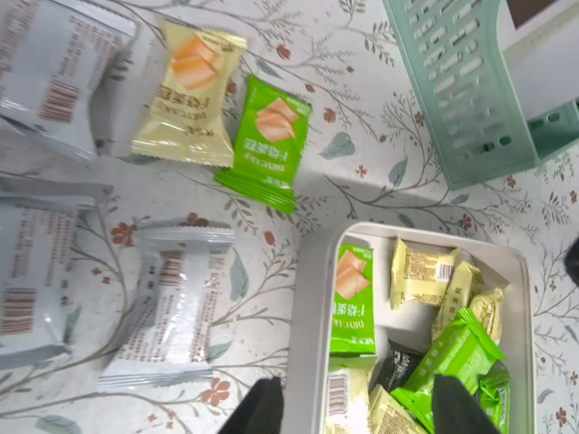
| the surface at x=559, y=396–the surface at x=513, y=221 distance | 190 mm |
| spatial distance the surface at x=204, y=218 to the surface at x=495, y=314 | 227 mm |
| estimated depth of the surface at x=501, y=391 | 215 mm |
